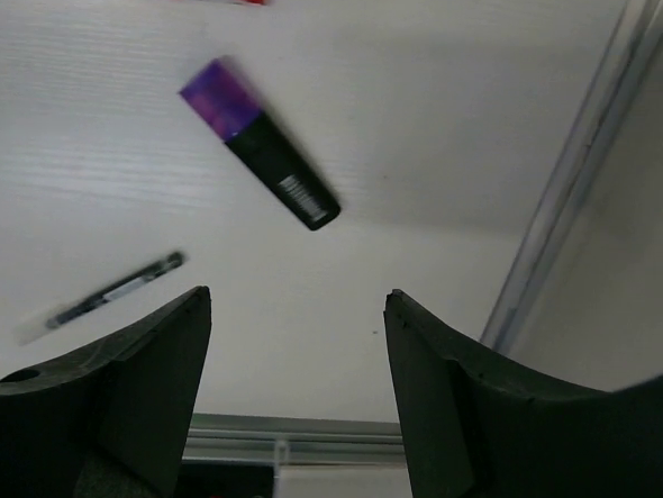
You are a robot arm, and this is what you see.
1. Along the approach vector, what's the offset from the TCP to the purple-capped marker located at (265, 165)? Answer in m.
0.096 metres
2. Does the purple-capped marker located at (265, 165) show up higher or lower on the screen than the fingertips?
higher
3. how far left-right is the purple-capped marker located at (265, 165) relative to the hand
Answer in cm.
left 2.0 centimetres
